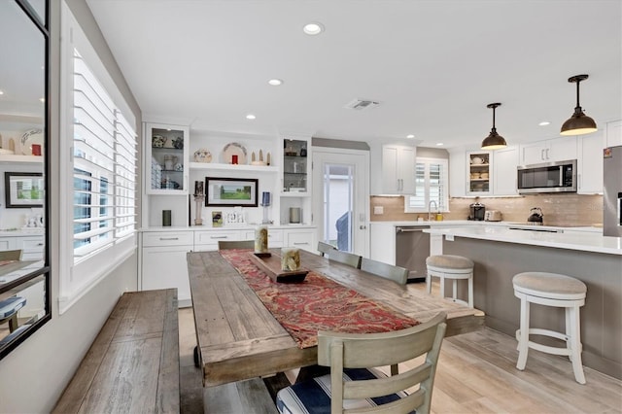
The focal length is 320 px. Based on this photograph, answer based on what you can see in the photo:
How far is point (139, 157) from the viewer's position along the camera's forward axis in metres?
3.84

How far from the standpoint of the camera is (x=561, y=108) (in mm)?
3602

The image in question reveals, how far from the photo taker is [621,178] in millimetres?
3719

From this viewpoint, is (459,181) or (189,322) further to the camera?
(459,181)

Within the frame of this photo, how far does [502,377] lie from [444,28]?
2.47 meters

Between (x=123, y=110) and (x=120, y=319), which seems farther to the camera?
(x=123, y=110)

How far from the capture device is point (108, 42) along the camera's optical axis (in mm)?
2178

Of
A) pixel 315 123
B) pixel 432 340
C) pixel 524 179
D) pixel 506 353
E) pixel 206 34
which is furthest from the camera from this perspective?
pixel 524 179

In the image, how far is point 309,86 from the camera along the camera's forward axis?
301cm

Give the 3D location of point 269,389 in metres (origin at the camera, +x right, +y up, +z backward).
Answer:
(-0.28, -1.24, -2.20)

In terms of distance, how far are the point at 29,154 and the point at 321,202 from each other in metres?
4.42

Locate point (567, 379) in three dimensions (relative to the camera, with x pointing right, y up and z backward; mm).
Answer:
(1864, -1255, -2348)

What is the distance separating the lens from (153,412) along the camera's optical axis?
3.78ft

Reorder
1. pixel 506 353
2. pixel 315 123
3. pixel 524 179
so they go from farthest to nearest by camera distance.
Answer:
pixel 524 179 > pixel 315 123 > pixel 506 353

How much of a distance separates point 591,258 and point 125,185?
4023mm

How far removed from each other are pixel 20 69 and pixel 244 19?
4.11ft

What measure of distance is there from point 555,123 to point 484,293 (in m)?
2.65

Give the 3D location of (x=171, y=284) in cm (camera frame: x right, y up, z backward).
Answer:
(-174, -97, -403)

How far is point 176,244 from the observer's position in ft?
13.5

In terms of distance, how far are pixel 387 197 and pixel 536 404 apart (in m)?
4.17

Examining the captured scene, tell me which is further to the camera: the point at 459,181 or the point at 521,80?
the point at 459,181

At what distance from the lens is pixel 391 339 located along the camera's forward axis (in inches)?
38.4

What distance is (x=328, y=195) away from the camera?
542 cm
